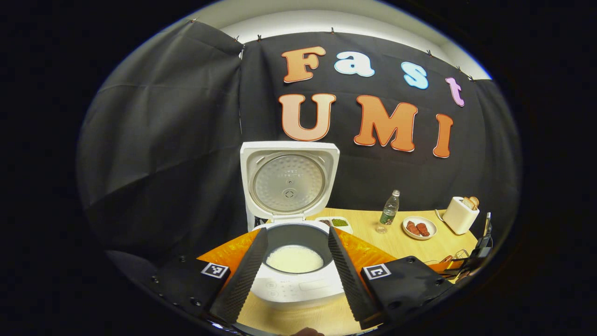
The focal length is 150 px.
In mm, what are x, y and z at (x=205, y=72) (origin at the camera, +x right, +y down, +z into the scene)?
(-497, -592, 516)

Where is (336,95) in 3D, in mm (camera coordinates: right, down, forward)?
(210, -453, 700)

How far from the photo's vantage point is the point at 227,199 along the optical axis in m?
0.862

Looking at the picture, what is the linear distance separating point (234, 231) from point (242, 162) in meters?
0.864

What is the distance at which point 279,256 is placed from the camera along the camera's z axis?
378 millimetres

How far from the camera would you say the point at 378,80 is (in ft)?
1.932

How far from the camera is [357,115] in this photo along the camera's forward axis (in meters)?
0.694

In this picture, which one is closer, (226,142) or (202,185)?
(202,185)

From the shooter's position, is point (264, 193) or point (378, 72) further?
point (378, 72)

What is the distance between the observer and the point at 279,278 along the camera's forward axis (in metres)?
0.212

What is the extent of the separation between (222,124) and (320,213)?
2.583ft

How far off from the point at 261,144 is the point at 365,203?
72.8cm

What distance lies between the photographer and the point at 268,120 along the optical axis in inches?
35.02

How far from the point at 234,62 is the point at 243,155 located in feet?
3.055

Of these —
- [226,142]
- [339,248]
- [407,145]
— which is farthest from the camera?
[226,142]

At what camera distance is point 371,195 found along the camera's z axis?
0.765m

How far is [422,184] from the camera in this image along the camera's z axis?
623 mm

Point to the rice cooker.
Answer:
(294, 284)
